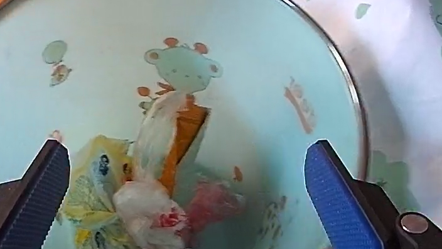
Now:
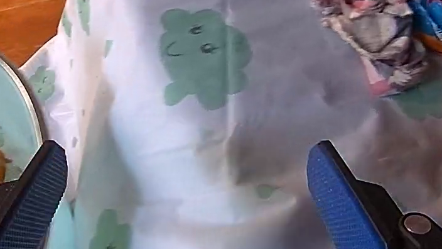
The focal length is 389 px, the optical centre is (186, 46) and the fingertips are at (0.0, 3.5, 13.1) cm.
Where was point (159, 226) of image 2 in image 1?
[433, 161]
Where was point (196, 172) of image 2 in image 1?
out of view
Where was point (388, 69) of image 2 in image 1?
out of view
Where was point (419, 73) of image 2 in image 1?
out of view
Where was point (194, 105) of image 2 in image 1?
out of view
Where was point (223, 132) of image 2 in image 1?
out of view
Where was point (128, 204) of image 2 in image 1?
[398, 145]
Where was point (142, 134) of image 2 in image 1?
[419, 83]
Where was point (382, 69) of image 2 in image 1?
out of view
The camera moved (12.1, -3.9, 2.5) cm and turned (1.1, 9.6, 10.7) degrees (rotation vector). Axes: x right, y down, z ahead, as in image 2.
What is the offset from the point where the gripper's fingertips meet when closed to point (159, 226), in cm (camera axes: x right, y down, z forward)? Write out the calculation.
Match in image 1: (433, 161)
Lens distortion: too large to triangulate
Estimated depth ≈ 15.8 cm
Right of the camera ≈ -1.2 cm
Down from the camera ≈ 7.9 cm
From the fingertips = (right, down, depth) - fingertips = (-1.2, 7.9, 15.8) - (0.0, 3.5, 13.1) = (-1.2, 4.4, 2.7) cm
Between the fingers? no
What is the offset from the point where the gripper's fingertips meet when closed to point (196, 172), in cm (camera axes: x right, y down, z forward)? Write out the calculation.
Match in image 1: out of view, so can't triangulate
Estimated depth ≈ 15.9 cm
Right of the camera ≈ 0.4 cm
Down from the camera ≈ 5.3 cm
From the fingertips = (right, down, depth) - fingertips = (0.4, 5.3, 15.9) - (0.0, 3.5, 13.1) = (0.4, 1.8, 2.8) cm
Between the fingers? no
